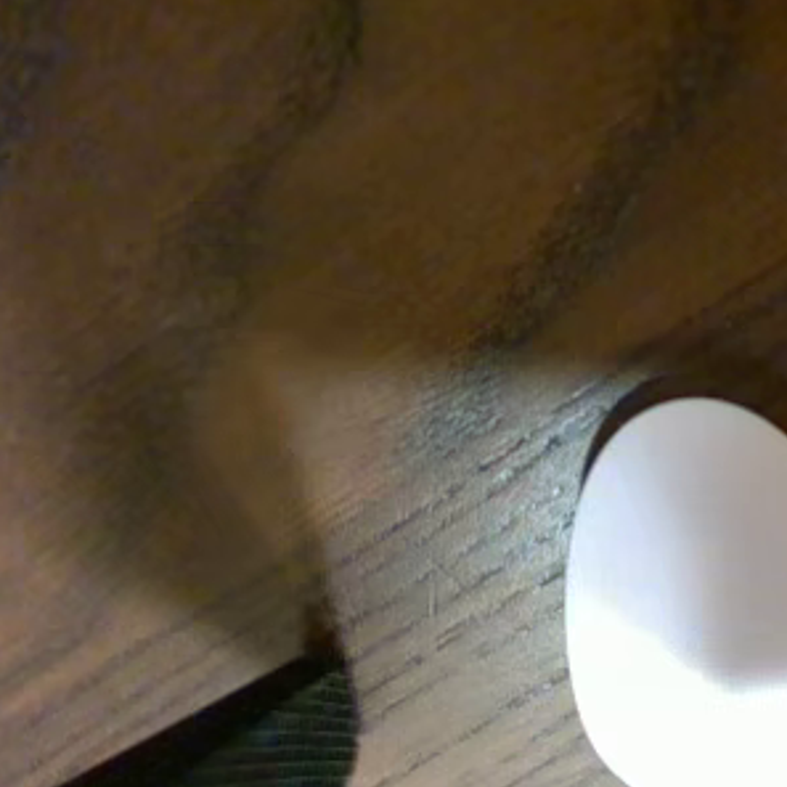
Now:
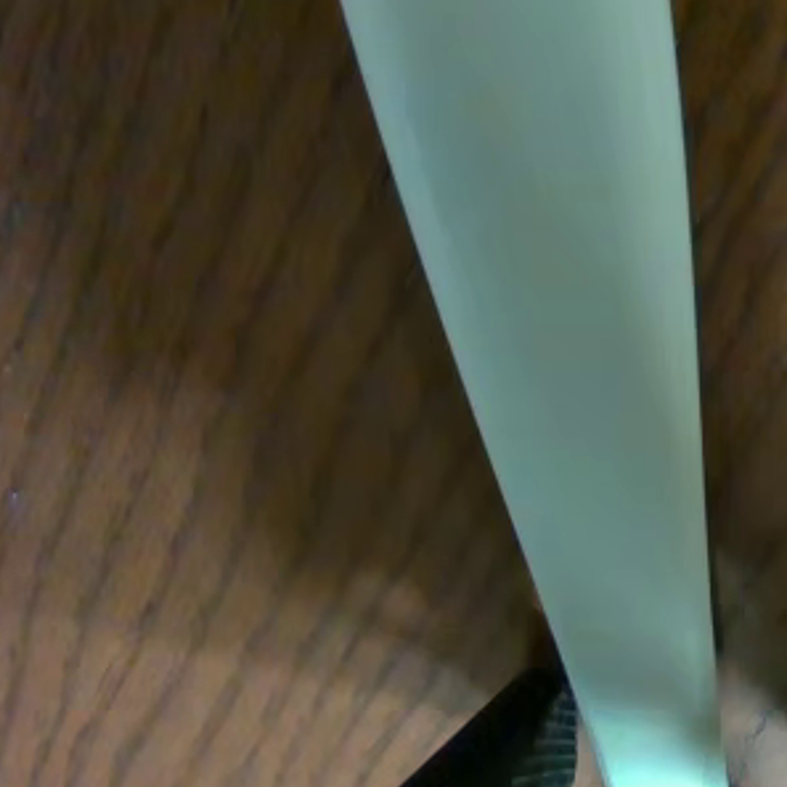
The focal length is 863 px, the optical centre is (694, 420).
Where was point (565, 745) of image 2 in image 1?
on the gripper
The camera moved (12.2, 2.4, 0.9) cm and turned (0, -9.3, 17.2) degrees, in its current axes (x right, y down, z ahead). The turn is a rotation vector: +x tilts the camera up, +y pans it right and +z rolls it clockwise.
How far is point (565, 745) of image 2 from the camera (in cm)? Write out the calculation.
Match in image 1: it moves with the camera, so can't triangulate
Estimated depth ≈ 9.6 cm
